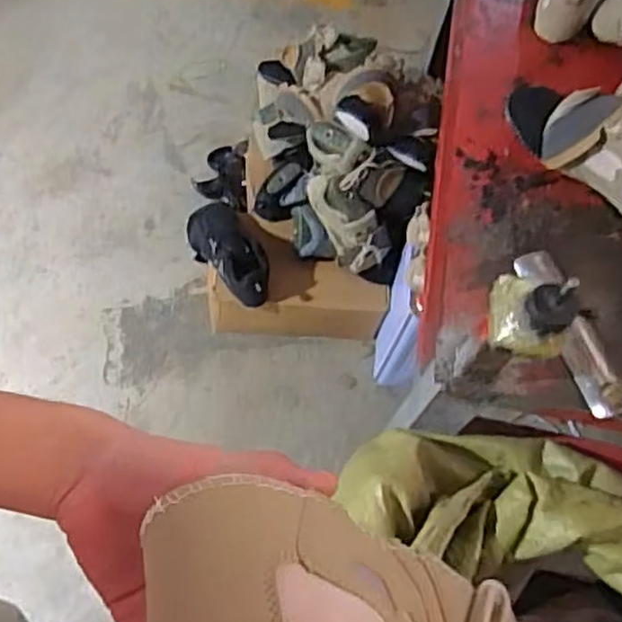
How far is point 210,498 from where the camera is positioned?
0.25m

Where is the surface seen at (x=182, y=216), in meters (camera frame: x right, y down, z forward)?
(-0.339, -0.248, 1.790)

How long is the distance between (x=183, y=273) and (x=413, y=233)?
60.2 centimetres

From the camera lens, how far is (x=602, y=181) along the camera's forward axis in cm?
95.9

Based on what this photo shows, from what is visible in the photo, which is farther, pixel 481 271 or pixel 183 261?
pixel 183 261

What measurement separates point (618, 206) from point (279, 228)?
0.80 meters

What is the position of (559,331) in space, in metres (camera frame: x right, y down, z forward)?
(0.226, 0.020, 0.667)

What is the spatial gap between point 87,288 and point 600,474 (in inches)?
46.72

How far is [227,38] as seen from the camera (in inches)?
81.22

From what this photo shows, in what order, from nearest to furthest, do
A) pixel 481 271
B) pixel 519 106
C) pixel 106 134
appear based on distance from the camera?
pixel 481 271, pixel 519 106, pixel 106 134

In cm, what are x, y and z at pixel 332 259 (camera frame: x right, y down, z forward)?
(4.2, -11.3, 155.1)

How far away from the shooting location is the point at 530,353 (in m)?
0.70

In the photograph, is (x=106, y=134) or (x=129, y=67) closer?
(x=106, y=134)

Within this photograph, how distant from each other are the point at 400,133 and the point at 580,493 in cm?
75.8

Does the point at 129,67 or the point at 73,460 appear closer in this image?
the point at 73,460

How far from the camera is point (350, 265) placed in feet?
4.78

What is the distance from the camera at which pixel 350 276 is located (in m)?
1.54

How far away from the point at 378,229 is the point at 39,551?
96.8 centimetres

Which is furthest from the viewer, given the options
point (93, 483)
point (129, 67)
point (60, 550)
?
point (129, 67)

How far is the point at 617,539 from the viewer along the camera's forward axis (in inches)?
34.36

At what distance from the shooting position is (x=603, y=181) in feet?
3.14

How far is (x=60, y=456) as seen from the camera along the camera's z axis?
12.93 inches

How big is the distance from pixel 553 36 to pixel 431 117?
27.9 cm
